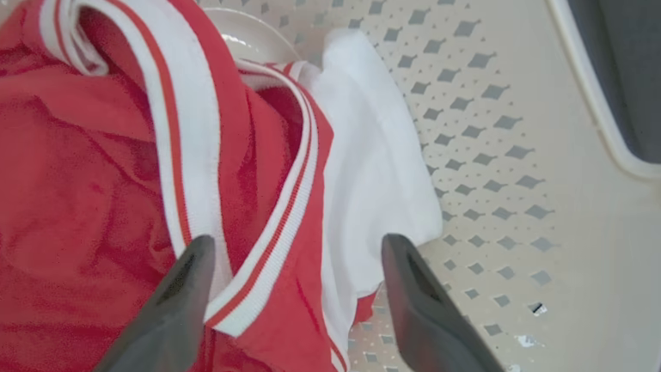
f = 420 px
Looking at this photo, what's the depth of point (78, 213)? Approx. 6.1 inches
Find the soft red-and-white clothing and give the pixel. (1, 235)
